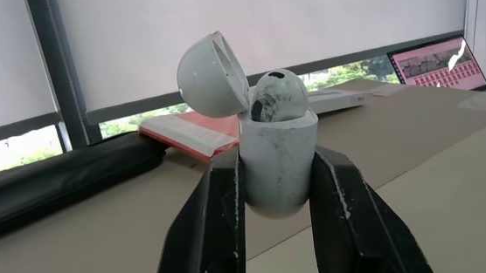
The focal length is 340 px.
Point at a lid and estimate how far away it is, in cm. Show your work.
Pixel: (213, 85)
Opposite edges: (193, 45), (228, 115)
Size in the image = √((228 − 193)² + (115 − 45)²) = 78 px
True size ≈ 1.9 cm
Distance = focal length × true size ÷ size in the image = 340 × 1.9 ÷ 78 = 8.3 cm
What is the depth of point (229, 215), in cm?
6.7
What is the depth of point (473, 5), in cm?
122.6
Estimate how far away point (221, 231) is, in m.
0.064
